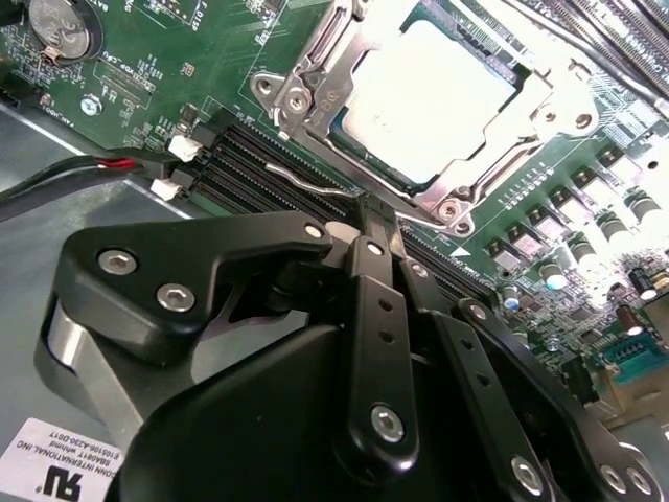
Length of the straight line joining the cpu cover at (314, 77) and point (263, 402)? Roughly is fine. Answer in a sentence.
From the cpu cover at (314, 77) to point (263, 402) it is 0.11 metres.
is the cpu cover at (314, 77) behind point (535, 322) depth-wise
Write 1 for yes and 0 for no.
0
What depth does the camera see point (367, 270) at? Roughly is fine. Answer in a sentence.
As far as I can tell, point (367, 270) is 0.11 metres from the camera.
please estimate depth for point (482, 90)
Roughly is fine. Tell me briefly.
The camera depth at point (482, 90) is 0.13 metres.
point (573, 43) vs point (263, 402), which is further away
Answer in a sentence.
Of the two, point (573, 43) and point (263, 402), the farther is point (573, 43).
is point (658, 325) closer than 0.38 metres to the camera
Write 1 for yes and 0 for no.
1
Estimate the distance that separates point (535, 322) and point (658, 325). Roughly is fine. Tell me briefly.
The straight-line distance between point (535, 322) and point (658, 325) is 0.05 metres.
